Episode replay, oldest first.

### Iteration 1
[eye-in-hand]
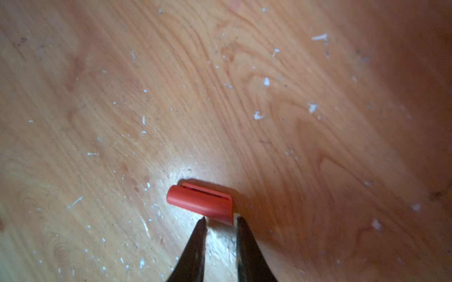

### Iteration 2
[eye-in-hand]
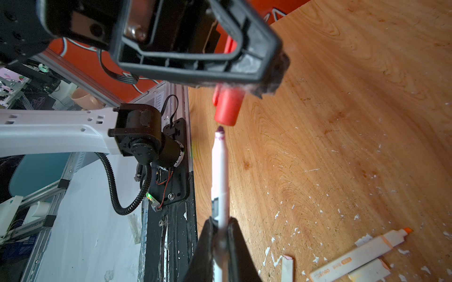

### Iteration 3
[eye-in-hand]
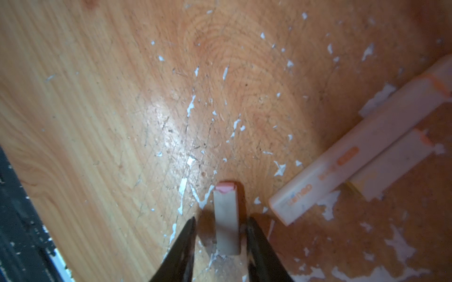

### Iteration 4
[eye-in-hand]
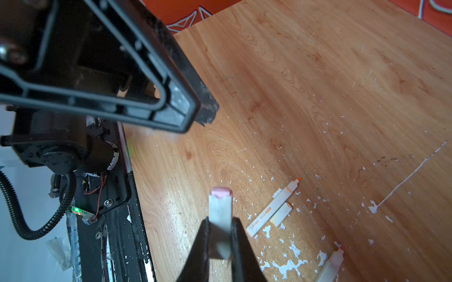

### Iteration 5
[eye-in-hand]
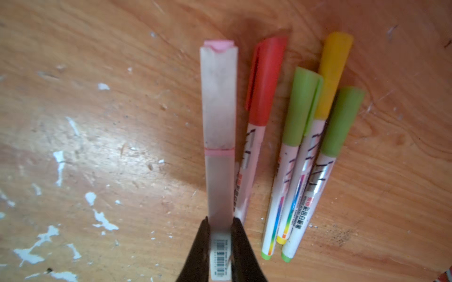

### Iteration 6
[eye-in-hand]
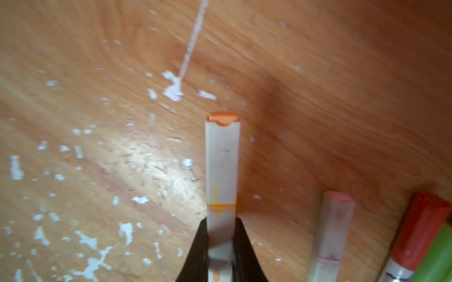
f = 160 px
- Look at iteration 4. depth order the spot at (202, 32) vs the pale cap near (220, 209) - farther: The spot at (202, 32)
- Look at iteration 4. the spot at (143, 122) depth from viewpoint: 7 centimeters
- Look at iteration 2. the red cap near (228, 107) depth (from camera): 7 centimeters
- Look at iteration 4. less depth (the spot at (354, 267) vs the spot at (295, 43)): The spot at (354, 267)
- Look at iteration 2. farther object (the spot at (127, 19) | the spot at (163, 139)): The spot at (163, 139)
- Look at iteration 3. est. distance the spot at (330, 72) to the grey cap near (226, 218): 9 centimeters
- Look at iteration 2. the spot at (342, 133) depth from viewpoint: 25 centimeters
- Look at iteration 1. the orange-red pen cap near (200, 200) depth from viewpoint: 9 centimeters
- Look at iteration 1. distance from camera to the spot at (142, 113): 11 centimeters
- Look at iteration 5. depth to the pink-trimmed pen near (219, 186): 8 centimeters
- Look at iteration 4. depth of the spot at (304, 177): 27 centimeters
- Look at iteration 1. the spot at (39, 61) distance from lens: 13 centimeters
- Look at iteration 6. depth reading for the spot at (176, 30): 9 centimeters
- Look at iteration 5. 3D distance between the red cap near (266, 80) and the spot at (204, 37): 4 centimeters
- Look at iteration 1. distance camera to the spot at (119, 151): 11 centimeters
